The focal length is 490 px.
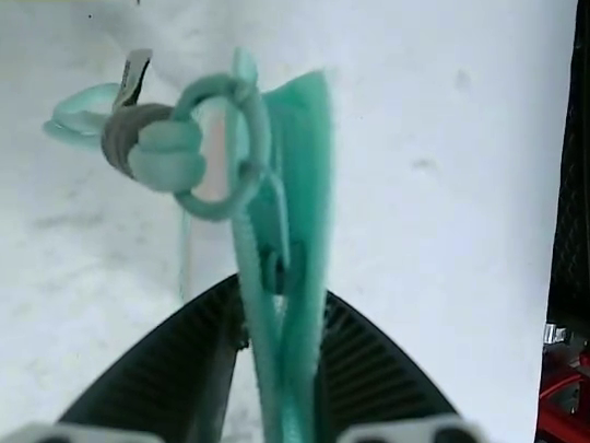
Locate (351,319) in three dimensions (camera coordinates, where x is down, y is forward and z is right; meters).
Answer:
(0.023, 0.116, 0.013)

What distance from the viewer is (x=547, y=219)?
0.430m

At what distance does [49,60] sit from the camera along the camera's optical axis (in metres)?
0.242

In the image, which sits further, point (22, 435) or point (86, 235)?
point (86, 235)

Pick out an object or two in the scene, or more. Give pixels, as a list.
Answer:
- grey band (122, 140)

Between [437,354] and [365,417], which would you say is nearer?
[365,417]

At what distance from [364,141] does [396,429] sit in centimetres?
27.0

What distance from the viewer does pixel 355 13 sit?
1.021ft

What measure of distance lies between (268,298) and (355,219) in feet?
0.773

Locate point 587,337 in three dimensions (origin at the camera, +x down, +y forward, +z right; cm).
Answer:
(13.9, 59.7, 35.1)

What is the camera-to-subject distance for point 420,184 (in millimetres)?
362

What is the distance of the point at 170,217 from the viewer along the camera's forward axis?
11.16 inches

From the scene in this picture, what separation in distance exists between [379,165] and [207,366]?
10.36 inches

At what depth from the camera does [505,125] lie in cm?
38.7

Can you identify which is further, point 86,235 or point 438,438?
point 86,235

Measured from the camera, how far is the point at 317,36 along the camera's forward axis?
0.994 feet

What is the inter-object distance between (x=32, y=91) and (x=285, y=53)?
14.0 cm

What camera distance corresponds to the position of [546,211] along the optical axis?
1.403 ft
